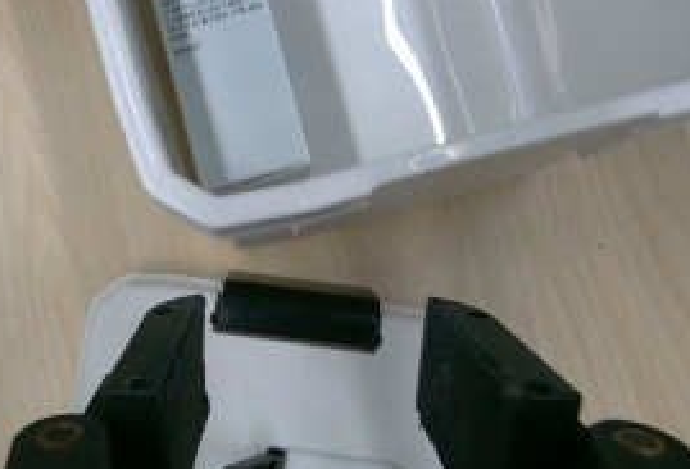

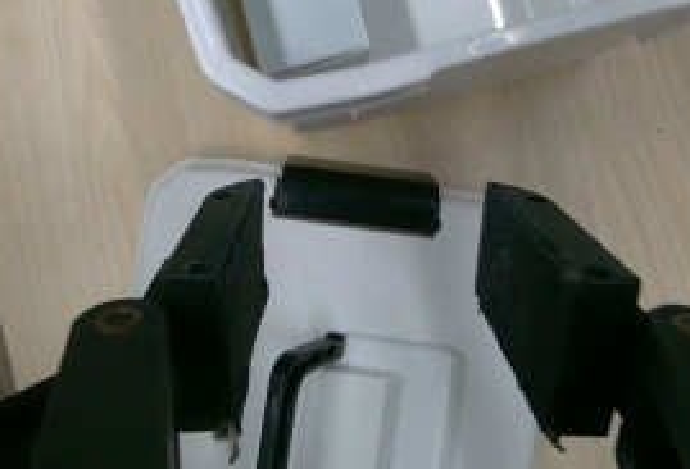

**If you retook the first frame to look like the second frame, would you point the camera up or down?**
down

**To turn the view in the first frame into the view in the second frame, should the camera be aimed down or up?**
down

